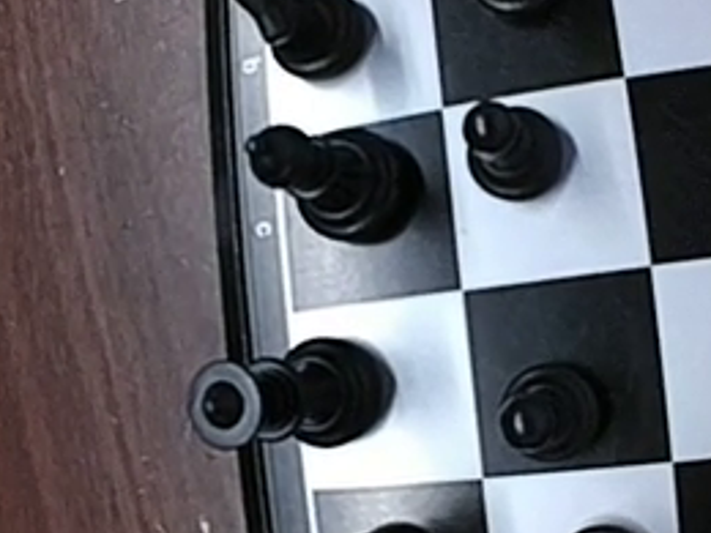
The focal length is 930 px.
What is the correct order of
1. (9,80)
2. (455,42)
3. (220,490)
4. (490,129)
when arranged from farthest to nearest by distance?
(9,80)
(220,490)
(455,42)
(490,129)

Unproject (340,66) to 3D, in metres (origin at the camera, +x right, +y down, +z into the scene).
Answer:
(-0.003, -0.035, 0.163)

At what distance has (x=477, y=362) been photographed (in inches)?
5.97

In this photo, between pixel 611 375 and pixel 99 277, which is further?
pixel 99 277

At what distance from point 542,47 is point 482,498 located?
76 millimetres

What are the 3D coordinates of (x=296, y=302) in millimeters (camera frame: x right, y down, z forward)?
(-10, 6, 165)

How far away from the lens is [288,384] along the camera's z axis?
13.5 centimetres

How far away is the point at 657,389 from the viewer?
0.459ft

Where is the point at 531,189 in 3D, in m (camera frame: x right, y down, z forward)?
(0.028, -0.012, 0.148)

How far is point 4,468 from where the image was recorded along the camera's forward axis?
0.21 meters

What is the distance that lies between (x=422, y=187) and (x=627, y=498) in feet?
0.20

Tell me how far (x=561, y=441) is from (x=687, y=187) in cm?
4.5

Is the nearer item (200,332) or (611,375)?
(611,375)

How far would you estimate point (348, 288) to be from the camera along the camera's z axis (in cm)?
16.1

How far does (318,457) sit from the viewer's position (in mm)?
161

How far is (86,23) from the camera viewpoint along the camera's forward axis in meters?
0.21

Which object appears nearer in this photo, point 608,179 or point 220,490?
point 608,179

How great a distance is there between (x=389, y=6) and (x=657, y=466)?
92mm

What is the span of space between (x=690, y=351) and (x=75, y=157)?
0.468ft

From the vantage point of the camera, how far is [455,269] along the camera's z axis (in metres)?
0.15

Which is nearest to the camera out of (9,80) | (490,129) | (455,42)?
(490,129)

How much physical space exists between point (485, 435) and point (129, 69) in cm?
11.7

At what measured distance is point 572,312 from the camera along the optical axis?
14.6 cm
